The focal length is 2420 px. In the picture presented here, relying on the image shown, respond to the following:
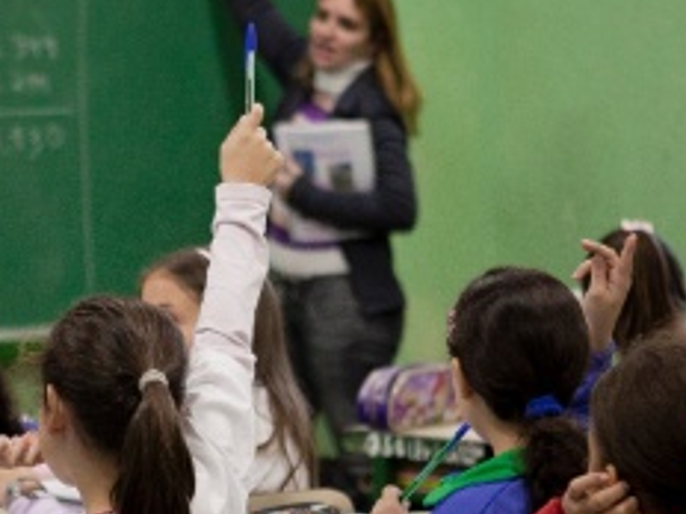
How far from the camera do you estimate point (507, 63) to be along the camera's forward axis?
740 cm

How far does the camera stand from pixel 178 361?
3.09m

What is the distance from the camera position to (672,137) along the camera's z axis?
7.02m

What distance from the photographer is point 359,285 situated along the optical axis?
21.7 feet

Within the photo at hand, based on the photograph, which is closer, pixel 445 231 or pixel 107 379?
pixel 107 379

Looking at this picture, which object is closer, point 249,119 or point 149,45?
point 249,119

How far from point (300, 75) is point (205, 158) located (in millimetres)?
365

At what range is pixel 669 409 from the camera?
8.22 ft

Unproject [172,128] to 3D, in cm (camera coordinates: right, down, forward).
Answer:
(-48, -36, 676)

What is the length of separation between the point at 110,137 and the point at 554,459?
12.3 ft

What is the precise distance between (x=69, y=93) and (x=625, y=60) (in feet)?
5.45

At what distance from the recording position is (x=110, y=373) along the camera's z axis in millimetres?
2994

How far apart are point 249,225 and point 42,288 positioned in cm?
322

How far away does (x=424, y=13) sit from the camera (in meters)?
7.26

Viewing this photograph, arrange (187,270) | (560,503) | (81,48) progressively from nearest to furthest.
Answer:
(560,503) → (187,270) → (81,48)

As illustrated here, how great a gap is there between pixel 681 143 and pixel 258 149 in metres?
3.78

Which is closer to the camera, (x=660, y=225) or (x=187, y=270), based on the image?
(x=187, y=270)

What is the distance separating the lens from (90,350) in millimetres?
2998

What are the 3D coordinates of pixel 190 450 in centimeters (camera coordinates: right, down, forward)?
(-19, 25, 309)

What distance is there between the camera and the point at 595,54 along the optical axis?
7180mm

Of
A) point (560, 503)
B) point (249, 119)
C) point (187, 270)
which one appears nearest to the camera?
point (560, 503)

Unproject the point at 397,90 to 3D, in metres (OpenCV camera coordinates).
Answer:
(0.15, -0.46, 6.62)

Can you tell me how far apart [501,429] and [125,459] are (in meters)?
0.54
